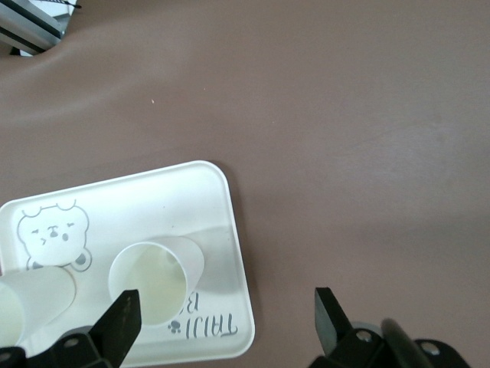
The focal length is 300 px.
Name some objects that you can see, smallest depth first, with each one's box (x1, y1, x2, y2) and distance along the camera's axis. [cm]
- white cup: [0, 266, 76, 347], 29.6 cm
- white cup: [109, 237, 204, 326], 34.7 cm
- white tray: [0, 161, 255, 366], 36.3 cm

